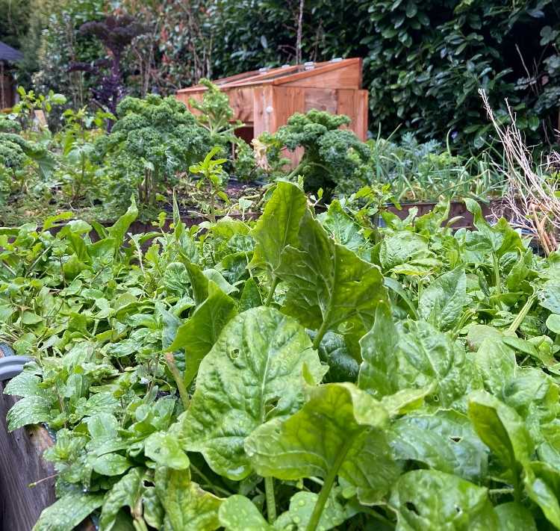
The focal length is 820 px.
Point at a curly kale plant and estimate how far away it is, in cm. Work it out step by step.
Pixel: (152, 145)
Opposite edges: (115, 173), (190, 113)
Span in pixels = √((190 − 115)² + (173 − 113)²) = 96 px
Real span ≈ 37.5 cm
Depth = focal length × real span / span in pixels = 820 × 37.5 / 96 = 320.3 cm
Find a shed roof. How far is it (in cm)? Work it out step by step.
Pixel: (282, 75)
Opposite edges: (178, 92), (360, 63)
Span in pixels = √((360 − 178)² + (92 − 63)²) = 184 px
Real span ≈ 106.3 cm
Depth = focal length × real span / span in pixels = 820 × 106.3 / 184 = 473.7 cm
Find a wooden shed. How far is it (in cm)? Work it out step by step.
Pixel: (292, 94)
Opposite edges: (180, 100), (366, 91)
Span in pixels = √((366 − 180)² + (100 − 91)²) = 186 px
Real span ≈ 102.7 cm
Depth = focal length × real span / span in pixels = 820 × 102.7 / 186 = 452.8 cm
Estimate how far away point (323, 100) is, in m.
4.498
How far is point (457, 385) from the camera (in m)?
1.998
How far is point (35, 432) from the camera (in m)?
2.167
